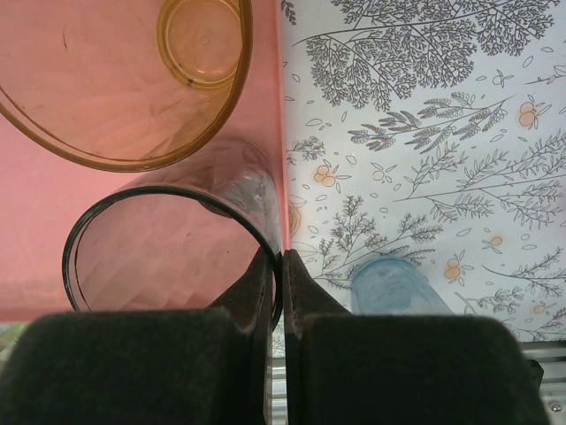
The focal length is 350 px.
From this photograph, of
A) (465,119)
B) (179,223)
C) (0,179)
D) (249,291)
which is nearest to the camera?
(249,291)

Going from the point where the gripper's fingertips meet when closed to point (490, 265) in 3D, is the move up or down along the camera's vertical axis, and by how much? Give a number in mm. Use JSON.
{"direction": "down", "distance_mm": 26}

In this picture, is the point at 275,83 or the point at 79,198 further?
the point at 79,198

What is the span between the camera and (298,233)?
0.28 meters

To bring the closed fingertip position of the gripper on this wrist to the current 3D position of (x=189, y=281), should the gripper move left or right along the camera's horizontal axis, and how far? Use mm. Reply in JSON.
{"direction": "left", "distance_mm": 45}

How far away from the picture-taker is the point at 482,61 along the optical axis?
22.4 centimetres

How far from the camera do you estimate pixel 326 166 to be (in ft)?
0.84

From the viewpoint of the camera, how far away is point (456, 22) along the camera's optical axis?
215mm

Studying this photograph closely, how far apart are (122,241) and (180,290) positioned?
35 mm

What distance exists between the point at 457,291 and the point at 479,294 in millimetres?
20

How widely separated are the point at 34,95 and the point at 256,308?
102mm

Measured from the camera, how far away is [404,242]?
0.926 ft

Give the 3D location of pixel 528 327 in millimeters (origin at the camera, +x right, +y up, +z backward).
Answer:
(225, -107, -318)

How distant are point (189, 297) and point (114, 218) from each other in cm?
5.0

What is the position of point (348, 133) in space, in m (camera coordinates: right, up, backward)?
(0.045, 0.055, -0.246)

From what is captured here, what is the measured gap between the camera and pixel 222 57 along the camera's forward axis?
22.0cm

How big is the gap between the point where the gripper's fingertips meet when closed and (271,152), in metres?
0.12

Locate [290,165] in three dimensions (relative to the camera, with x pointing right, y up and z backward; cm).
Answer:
(0.4, 3.4, -25.7)

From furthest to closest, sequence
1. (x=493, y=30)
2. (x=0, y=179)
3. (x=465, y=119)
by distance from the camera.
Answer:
1. (x=0, y=179)
2. (x=465, y=119)
3. (x=493, y=30)

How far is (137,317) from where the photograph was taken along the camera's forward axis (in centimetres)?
3.5

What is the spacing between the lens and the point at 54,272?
0.30 meters

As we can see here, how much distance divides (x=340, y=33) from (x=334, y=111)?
48 mm

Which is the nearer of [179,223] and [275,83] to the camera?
[179,223]

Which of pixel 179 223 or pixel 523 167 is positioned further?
pixel 523 167

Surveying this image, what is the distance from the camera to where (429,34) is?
0.22m

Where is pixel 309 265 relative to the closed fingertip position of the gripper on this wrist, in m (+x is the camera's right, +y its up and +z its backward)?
(0.022, -0.026, -0.144)

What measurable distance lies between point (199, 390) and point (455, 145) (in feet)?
0.84
